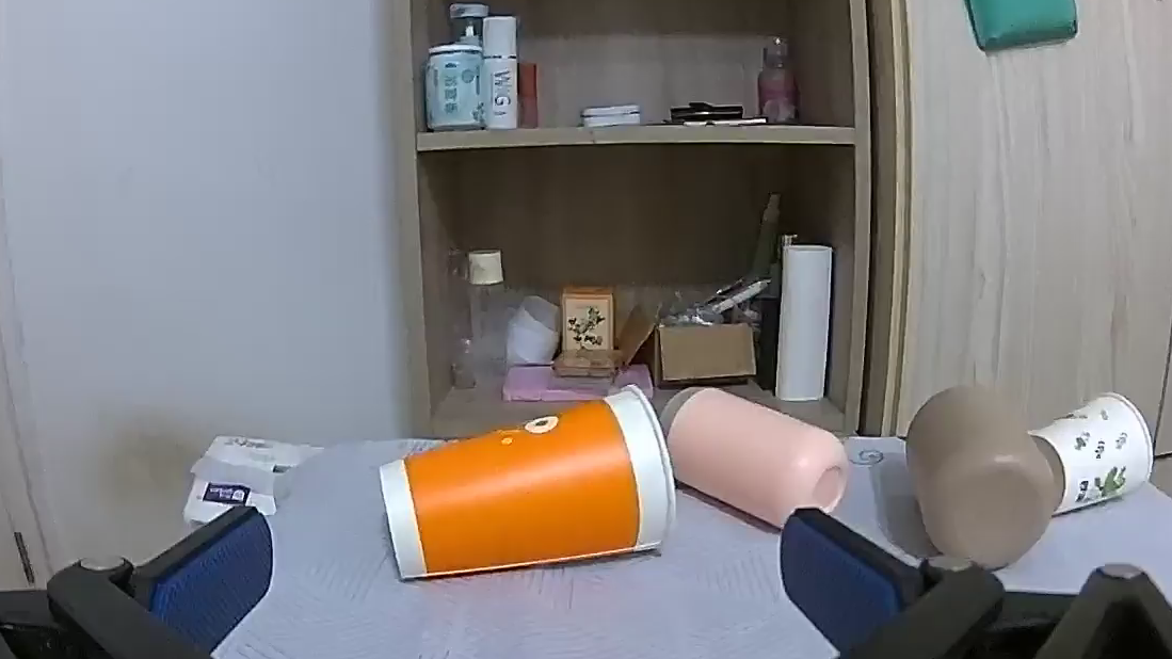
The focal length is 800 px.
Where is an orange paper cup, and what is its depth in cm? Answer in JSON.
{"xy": [570, 486], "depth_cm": 36.6}
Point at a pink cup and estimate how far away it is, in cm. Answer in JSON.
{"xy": [765, 462], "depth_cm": 41.5}
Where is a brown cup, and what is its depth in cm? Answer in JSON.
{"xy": [984, 481], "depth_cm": 33.9}
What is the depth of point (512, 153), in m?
1.041
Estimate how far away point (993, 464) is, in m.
0.338
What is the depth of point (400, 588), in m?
0.375
